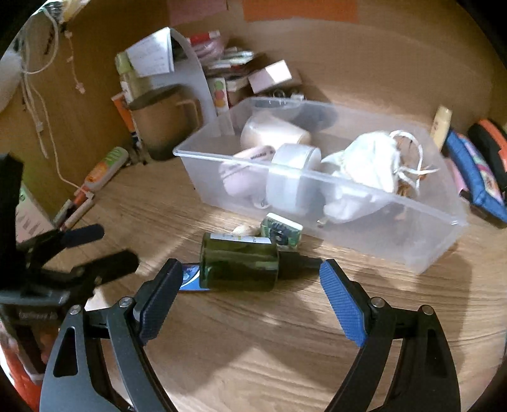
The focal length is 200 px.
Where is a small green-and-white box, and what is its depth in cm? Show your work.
Location: (282, 233)
Edges: (260, 224), (299, 241)
Size in the image = sqrt((299 - 260)^2 + (241 - 224)^2) = 43 px
Actual size: about 3.7 cm
Depth = focal length * actual size / size in the image = 200 * 3.7 / 43 = 17.2 cm
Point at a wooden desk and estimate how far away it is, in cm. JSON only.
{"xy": [253, 333], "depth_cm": 12.7}
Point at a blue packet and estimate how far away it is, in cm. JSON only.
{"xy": [190, 280], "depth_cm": 15.4}
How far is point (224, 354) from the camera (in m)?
0.117
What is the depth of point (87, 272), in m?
0.086
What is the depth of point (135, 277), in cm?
16.8
